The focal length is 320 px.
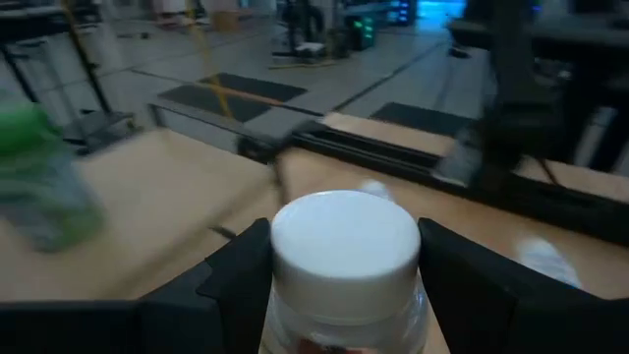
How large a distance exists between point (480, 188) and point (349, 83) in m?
3.204

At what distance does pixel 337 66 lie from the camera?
4063 mm

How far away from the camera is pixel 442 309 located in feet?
0.282

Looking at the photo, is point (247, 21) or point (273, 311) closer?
point (273, 311)

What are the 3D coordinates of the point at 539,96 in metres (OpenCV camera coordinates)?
(0.278, -0.104, 0.395)

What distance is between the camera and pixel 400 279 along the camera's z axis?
8.6 centimetres

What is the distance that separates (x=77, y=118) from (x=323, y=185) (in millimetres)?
3260

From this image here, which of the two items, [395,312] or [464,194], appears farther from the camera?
[464,194]

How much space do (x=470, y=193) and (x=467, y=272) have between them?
0.451 meters

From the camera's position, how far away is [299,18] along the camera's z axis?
4.242 m

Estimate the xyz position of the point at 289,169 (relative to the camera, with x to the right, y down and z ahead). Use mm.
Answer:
(-51, -19, 586)

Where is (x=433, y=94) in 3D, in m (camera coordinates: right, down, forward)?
(1.135, -0.827, 3.088)

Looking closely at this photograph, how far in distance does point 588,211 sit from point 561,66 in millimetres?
448

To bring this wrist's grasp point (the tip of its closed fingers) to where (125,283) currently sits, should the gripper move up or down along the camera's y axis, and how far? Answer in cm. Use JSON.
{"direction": "down", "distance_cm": 4.8}

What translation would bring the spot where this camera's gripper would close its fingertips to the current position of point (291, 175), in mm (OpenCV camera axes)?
(-56, -27, 459)

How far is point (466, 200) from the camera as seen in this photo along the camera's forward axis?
0.485 meters

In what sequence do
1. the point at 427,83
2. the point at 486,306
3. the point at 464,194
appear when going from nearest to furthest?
the point at 486,306 < the point at 464,194 < the point at 427,83

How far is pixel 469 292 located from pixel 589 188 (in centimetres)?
57.6

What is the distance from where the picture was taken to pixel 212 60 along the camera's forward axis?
4584 millimetres

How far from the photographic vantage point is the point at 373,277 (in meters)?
0.082

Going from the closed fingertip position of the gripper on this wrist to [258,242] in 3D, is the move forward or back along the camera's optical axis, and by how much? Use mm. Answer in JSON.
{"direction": "back", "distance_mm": 23}

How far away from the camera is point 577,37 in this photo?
0.638 metres

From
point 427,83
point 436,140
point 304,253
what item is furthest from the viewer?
point 427,83

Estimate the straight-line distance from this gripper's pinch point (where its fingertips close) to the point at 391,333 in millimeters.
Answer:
33

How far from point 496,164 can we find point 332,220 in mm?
436

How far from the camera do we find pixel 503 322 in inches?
2.45

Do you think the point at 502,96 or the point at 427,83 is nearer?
the point at 502,96
